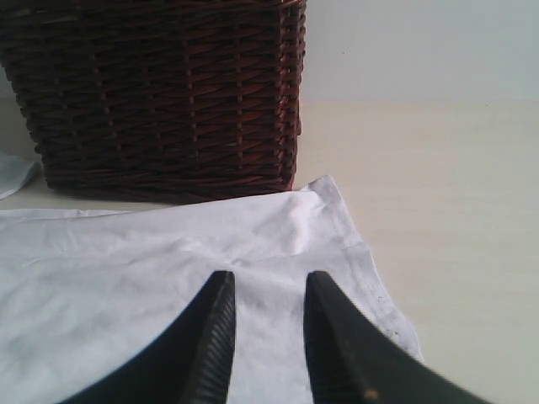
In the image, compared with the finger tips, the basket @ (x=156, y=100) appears higher.
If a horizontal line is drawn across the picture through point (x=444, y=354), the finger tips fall above it.
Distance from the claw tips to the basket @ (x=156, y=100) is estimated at 306mm.
